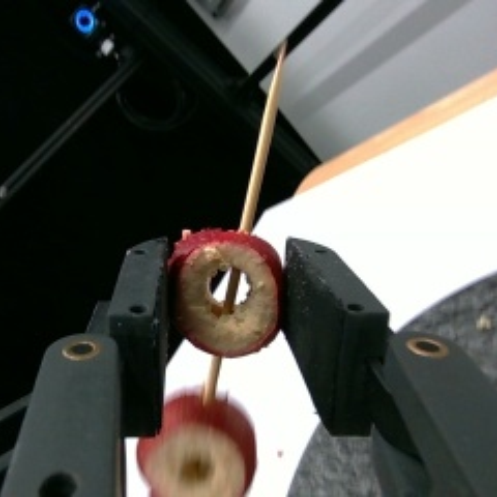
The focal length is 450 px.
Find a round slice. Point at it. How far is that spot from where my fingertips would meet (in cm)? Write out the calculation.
Where the fingertips would meet: pixel (225, 274), depth ≈ 11.2 cm
Round slice: pixel (197, 460), depth ≈ 10.8 cm
Ahead = object depth − fingertip depth = 10.8 − 11.2 = -0.4 cm
Right of the fingertips ≈ -0.7 cm
Down from the fingertips ≈ 4.5 cm
Distance = √(ahead² + right² + down²) = √((-0.4)² + (-0.7)² + 4.5²) = 4.6 cm
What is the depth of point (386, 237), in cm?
32.8
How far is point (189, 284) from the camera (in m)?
0.09
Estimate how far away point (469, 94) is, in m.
0.40
